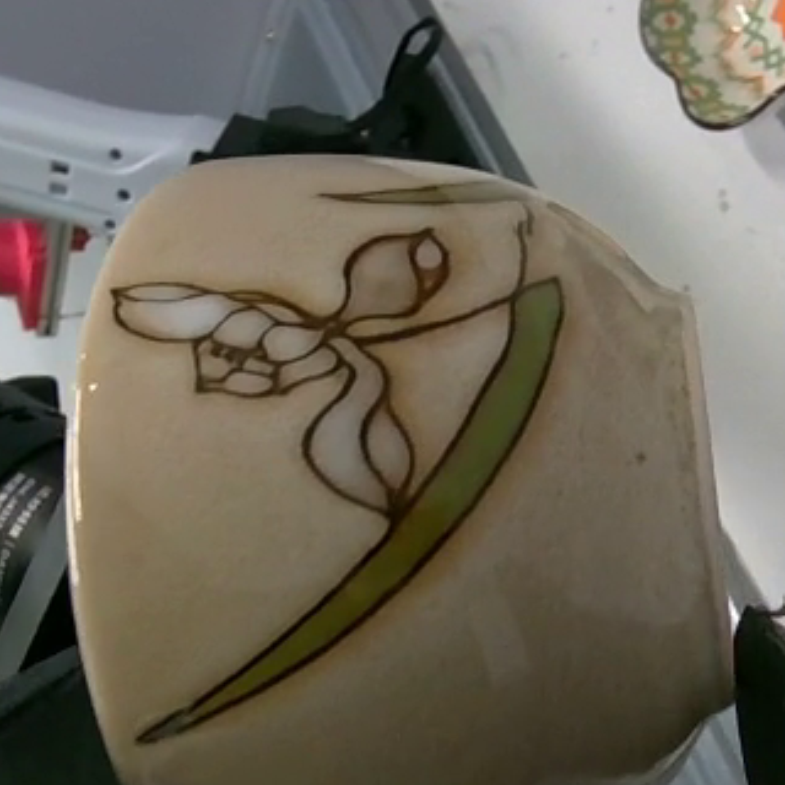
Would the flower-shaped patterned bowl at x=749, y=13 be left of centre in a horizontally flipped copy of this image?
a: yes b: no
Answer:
a
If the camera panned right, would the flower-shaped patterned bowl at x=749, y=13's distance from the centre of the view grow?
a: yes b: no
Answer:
b
